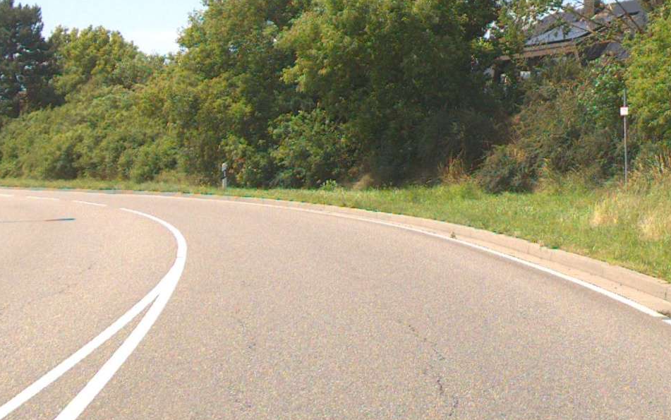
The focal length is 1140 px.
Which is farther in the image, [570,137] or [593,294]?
[570,137]

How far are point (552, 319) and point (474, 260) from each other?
5.39 meters

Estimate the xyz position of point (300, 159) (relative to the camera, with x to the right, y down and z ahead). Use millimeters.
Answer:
(-1307, -1823, 43104)

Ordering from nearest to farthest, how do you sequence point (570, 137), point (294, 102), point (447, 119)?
1. point (570, 137)
2. point (447, 119)
3. point (294, 102)

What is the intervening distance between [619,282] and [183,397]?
256 inches

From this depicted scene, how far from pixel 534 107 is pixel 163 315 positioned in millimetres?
27343

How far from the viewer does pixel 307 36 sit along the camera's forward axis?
38.2 meters

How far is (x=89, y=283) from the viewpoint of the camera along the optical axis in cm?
1297

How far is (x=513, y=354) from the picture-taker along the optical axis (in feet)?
26.3

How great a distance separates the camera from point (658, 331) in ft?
29.3

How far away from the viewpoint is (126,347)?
28.3ft

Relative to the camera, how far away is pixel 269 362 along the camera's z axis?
7909 mm

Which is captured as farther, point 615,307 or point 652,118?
point 652,118

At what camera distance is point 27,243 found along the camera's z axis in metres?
19.5

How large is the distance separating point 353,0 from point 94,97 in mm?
40216

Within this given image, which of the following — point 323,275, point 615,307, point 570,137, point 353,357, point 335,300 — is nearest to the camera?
point 353,357

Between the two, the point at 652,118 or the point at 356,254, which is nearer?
the point at 356,254

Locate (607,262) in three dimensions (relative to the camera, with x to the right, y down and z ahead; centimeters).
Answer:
(315, 59, 1308)

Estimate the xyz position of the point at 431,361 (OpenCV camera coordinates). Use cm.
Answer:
(65, 98, 776)

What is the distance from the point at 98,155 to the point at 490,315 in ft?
173

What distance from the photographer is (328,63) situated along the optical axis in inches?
1476

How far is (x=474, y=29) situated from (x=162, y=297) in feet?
101

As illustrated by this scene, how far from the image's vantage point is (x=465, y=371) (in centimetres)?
746
